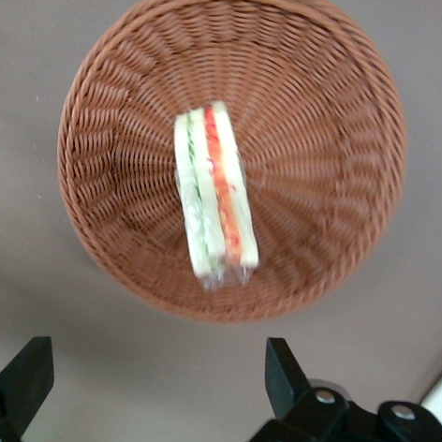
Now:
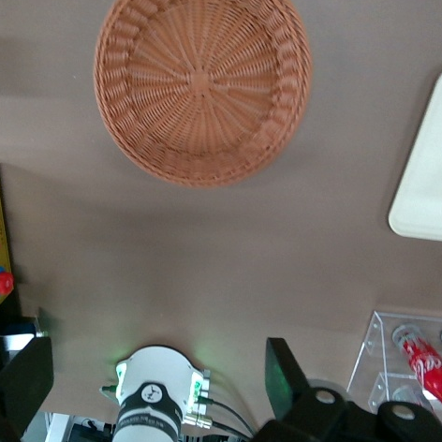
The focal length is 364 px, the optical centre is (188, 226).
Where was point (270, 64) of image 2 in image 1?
[329, 171]
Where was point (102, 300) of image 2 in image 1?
out of view
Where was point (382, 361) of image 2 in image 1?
out of view
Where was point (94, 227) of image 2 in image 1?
[7, 312]
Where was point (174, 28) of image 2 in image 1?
[208, 79]
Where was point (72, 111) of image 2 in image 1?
[20, 147]
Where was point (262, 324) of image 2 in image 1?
out of view
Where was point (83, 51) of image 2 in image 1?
[61, 68]
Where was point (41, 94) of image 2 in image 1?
out of view
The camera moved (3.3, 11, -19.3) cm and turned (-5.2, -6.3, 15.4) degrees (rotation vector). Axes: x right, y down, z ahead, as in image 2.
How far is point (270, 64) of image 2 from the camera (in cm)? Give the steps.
Same point in image 1: (329, 171)
Lens distortion: small
Corrected for the turn = (329, 171) rotated by (5.2, 6.3, -15.4) degrees = (355, 89)
Parallax in x = 355 - 270 = 85 px
Pixels from centre = 355 - 188 = 167 px
Depth = (focal length · move right - pixels from centre · move ahead) / parallax = (364 · 3.3 - 167 · (-19.3)) / 85 = (1201.2 - (-3223.1)) / 85 = 4424.3 / 85 = 52.1 cm
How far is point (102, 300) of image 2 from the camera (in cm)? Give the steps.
Same point in image 1: out of view, so can't triangulate
Estimated depth ≈ 72.6 cm
